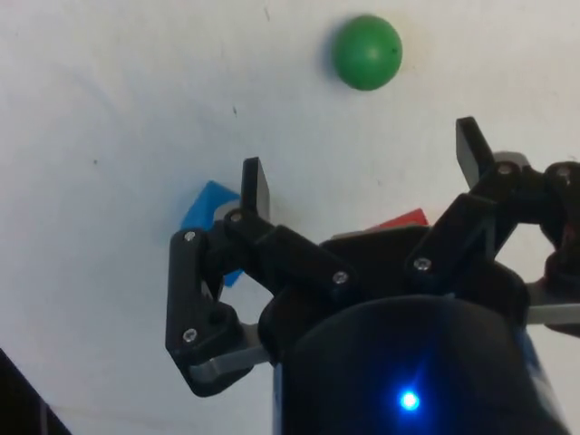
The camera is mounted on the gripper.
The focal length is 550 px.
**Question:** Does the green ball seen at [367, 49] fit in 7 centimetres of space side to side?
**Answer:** Yes.

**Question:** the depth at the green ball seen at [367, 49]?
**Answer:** Approximately 32.2 centimetres.

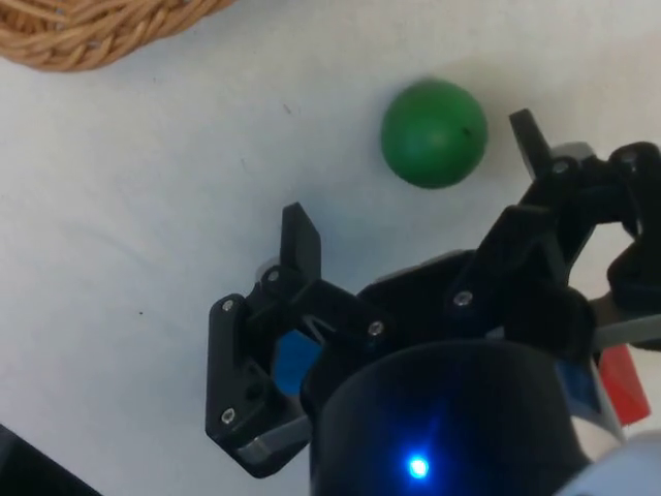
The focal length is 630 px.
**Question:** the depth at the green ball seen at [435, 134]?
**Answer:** Approximately 24.0 centimetres.

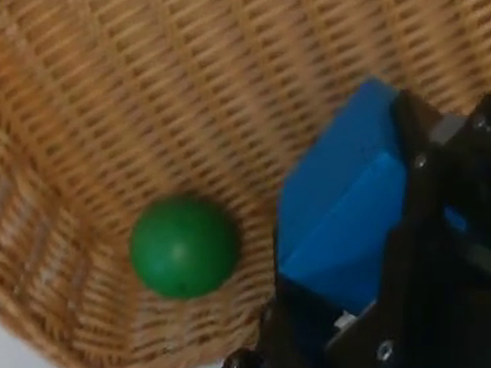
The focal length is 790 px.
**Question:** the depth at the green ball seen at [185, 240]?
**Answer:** Approximately 31.6 centimetres.

